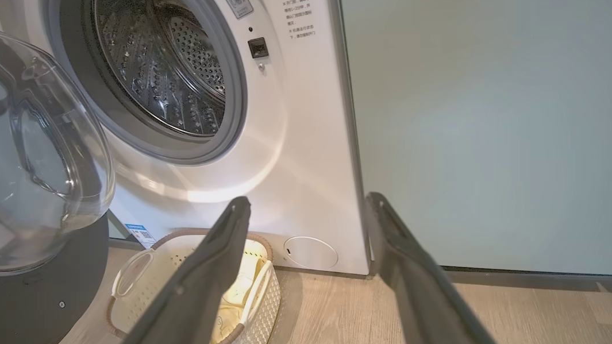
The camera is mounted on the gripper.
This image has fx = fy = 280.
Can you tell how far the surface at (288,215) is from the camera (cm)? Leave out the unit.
49.4

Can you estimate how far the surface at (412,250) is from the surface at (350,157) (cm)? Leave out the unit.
31.7

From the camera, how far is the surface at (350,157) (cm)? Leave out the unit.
38.3

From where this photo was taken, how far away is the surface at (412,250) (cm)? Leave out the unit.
7.0

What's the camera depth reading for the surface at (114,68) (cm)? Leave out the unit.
49.6

